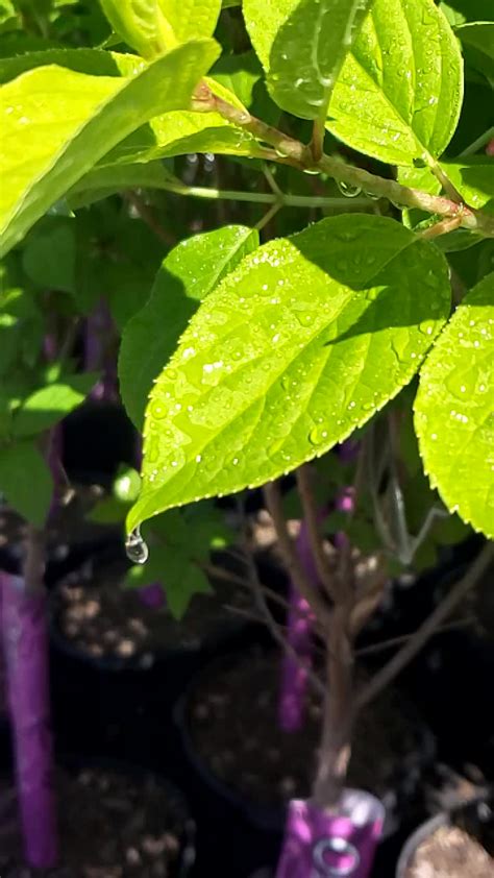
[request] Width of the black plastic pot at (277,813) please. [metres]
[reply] About 0.262 metres.
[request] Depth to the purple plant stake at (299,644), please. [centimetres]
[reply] About 171.0 centimetres.
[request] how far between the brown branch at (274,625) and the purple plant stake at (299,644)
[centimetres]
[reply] About 19.0 centimetres.
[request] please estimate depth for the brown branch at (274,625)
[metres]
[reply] About 1.529 metres.
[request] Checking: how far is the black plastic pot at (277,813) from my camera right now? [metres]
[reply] About 1.626 metres.
